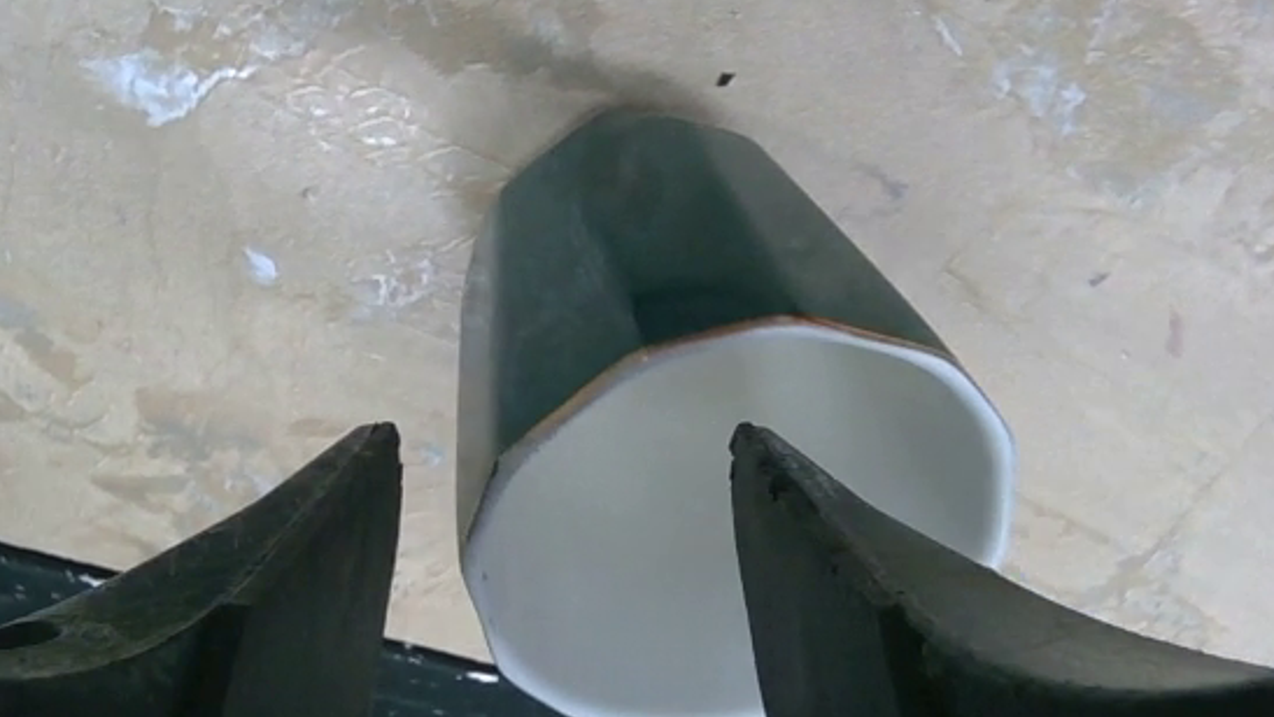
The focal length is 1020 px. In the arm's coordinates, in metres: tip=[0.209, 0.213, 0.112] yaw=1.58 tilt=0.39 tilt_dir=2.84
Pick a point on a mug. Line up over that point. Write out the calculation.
Mug: at (681, 310)
Going straight down, the gripper lands at: (559, 502)
Offset right in the image ≈ 0.017 m
Offset up in the image ≈ 0.030 m
Image right, in the arm's axes = (cos(yaw), sin(yaw)) = (cos(1.58), sin(1.58)) = (-0.009, 1.000)
Image up, in the arm's axes = (-sin(yaw), cos(yaw)) = (-1.000, -0.009)
Move = offset right × image right + offset up × image up = 0.017 × (-0.009, 1.000) + 0.030 × (-1.000, -0.009) = (-0.030, 0.017) m
New position = tip + move = (0.209, 0.213) + (-0.030, 0.017) = (0.179, 0.230) m
Distance to move = √((-0.030)² + 0.017²) = 0.034 m
Lined up to begin with (within 0.02 m)? 0.034 ≥ 0.02, so no
